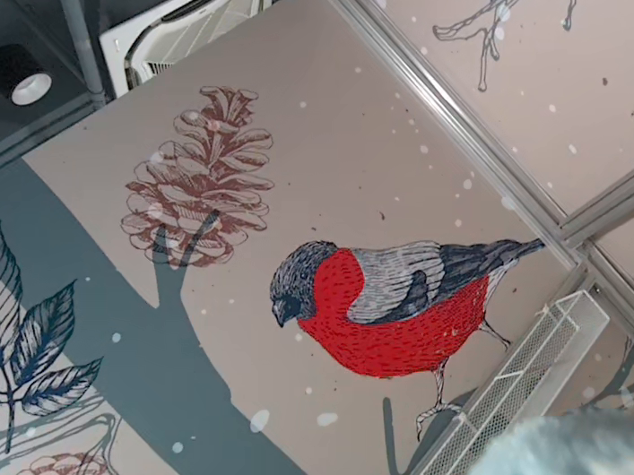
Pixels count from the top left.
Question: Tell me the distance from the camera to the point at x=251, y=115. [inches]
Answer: 33.8 inches

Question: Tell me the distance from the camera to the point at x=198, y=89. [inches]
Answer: 33.8 inches

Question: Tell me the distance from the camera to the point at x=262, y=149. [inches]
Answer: 33.4 inches

